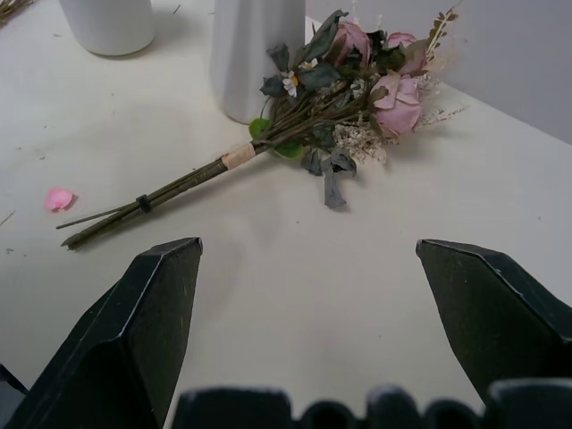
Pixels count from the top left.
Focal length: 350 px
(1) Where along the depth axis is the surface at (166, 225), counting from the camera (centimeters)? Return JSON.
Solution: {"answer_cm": 24.3}
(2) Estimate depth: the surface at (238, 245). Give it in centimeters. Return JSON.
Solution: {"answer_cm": 24.1}
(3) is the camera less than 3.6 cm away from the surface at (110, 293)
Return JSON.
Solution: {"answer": false}
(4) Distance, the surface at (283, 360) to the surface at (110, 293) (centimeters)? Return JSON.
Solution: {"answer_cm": 15.3}
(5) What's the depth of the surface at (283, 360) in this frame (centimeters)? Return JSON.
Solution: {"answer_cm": 20.2}
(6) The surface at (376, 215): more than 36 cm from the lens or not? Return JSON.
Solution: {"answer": false}
